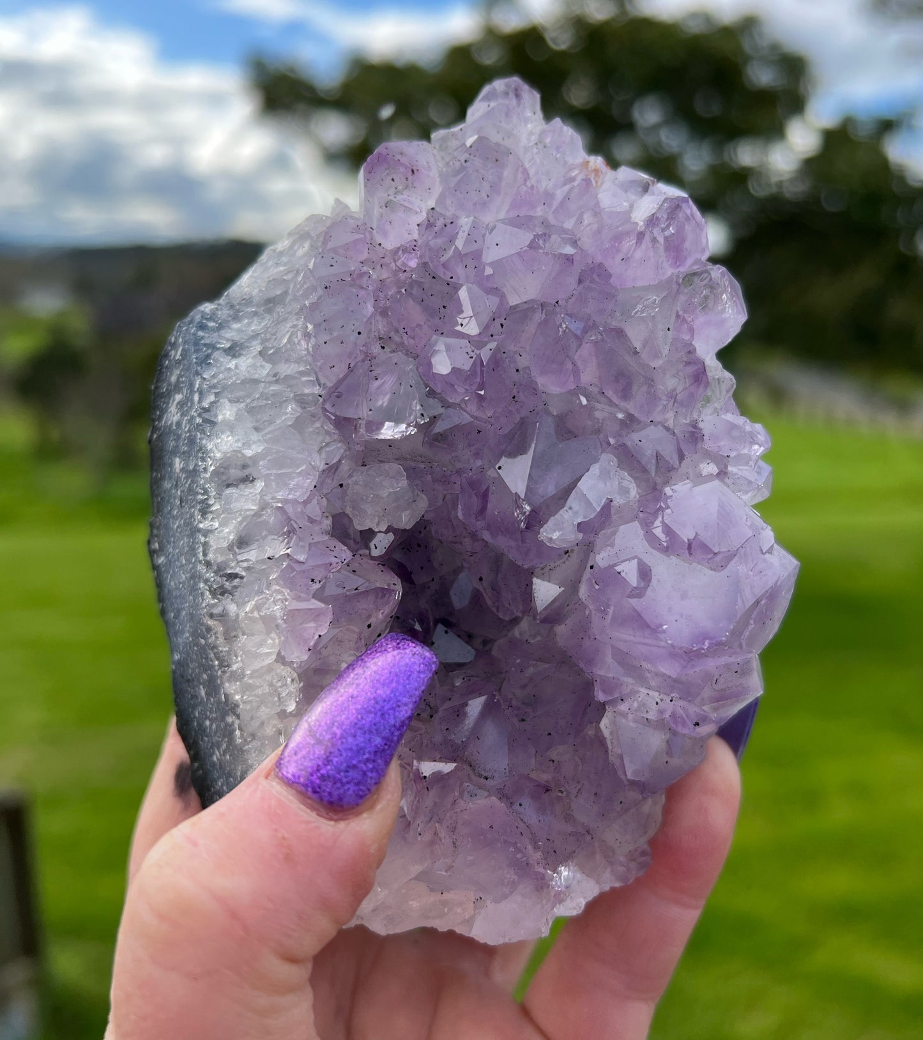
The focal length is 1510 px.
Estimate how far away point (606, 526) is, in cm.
18.7
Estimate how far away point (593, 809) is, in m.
0.199
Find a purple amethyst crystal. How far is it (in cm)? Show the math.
Position in the image: (476, 504)
Edges: (482, 92), (495, 941)
Span in pixels = sqrt((495 - 482)**2 + (941 - 92)**2) = 849 px
Real span ~ 10.8 cm
Depth = focal length * real span / span in pixels = 1510 * 10.8 / 849 = 19.2 cm
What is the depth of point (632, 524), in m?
0.189
